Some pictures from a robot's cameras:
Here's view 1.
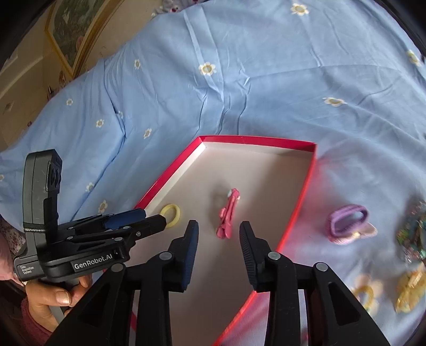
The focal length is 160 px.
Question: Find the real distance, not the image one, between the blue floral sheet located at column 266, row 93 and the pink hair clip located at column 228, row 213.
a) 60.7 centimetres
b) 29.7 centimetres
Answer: b)

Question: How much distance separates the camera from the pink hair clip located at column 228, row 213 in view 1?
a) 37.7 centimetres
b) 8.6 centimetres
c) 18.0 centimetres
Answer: c)

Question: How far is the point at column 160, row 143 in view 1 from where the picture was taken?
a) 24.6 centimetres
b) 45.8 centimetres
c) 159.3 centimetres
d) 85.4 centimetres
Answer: b)

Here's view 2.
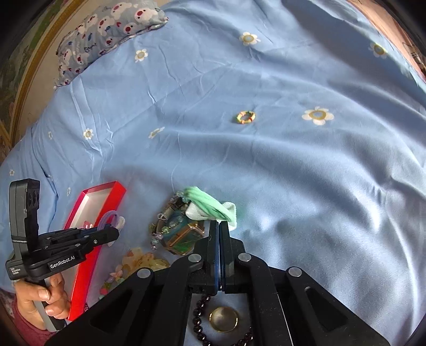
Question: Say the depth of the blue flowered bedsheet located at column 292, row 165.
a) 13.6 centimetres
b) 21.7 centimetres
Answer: a)

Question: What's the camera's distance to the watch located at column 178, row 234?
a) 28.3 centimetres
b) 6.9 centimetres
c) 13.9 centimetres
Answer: c)

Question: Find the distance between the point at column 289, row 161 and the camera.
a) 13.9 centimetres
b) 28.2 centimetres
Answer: a)

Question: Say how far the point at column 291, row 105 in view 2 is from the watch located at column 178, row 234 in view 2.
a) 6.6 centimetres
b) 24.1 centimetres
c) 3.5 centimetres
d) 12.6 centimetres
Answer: b)

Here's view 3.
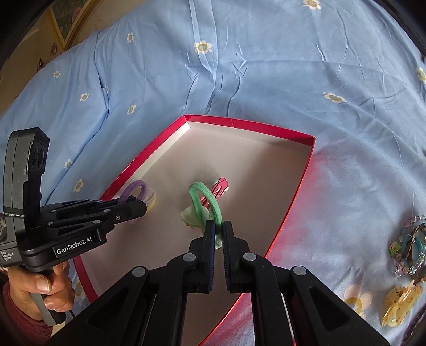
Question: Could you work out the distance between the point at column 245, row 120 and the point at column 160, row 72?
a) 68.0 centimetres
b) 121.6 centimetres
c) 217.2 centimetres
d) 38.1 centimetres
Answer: d)

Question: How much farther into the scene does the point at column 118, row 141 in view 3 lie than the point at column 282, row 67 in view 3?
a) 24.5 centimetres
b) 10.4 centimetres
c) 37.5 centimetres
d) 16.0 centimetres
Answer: b)

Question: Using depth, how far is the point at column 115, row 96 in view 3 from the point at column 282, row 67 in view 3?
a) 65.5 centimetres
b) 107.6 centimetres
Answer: a)

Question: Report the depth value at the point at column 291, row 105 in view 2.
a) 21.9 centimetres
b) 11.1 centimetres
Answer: a)

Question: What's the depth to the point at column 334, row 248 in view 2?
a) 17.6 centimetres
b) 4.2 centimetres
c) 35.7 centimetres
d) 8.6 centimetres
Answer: d)

